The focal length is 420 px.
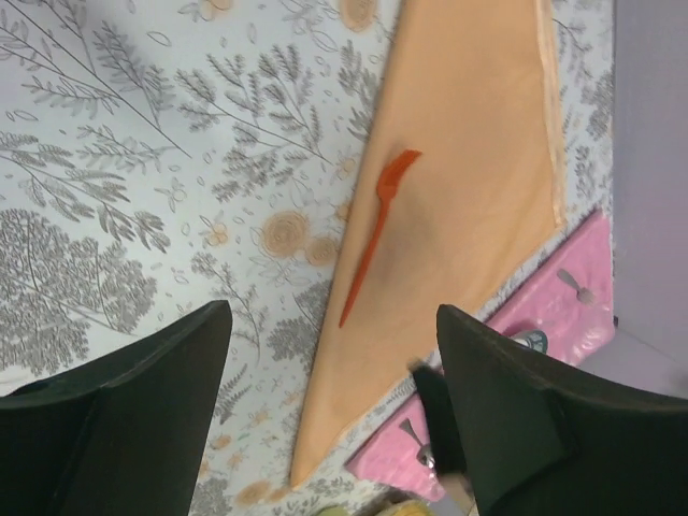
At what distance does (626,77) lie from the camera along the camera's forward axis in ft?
1.50

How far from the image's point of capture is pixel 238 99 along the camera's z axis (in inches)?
9.99

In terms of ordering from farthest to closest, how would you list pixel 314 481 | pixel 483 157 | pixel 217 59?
pixel 314 481 > pixel 483 157 > pixel 217 59

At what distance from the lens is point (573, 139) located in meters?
0.46

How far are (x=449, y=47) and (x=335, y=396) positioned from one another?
34.9cm

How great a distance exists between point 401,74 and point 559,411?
28.1cm

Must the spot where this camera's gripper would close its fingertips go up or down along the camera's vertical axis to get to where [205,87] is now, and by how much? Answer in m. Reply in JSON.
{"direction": "up", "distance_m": 0.118}

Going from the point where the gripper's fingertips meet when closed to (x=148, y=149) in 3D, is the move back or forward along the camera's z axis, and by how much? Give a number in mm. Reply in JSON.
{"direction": "forward", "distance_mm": 92}

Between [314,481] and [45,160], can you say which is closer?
[45,160]

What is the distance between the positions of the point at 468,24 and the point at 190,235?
0.831 feet

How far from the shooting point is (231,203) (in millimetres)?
286

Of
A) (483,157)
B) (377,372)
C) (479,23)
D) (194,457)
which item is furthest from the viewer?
(377,372)

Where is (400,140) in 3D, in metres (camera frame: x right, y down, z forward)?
(0.050, -0.095, 0.328)

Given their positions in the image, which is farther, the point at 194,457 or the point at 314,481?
the point at 314,481

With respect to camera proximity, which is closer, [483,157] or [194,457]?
[194,457]

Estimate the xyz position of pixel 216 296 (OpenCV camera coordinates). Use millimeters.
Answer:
(-89, 26, 316)

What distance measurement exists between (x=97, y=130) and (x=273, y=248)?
0.14m

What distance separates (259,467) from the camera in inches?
17.91

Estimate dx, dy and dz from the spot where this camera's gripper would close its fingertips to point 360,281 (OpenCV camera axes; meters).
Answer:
(0.024, -0.001, 0.233)

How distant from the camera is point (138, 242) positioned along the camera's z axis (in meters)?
0.27

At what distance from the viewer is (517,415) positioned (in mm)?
83

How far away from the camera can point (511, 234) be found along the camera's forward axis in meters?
0.48

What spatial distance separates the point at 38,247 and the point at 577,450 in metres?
0.27

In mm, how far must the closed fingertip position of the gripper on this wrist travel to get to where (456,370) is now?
47

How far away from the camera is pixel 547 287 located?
59.2 centimetres

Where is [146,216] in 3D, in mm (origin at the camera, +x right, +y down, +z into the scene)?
(-117, -28, 260)

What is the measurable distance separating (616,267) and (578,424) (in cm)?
82.0
